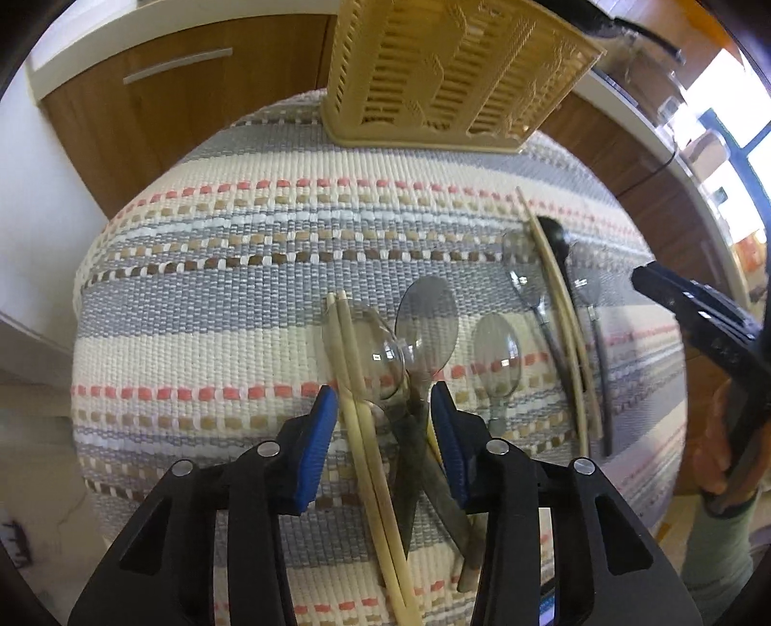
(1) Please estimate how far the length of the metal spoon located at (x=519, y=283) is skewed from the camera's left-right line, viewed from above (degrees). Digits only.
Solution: 74
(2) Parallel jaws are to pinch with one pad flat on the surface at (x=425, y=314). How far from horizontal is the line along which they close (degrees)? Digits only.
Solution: 87
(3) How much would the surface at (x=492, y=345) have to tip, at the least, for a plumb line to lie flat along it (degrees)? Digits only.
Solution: 90
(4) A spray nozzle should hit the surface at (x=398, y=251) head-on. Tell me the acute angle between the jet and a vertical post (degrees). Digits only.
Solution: 0
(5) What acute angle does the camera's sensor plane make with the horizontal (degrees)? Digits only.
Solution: 23
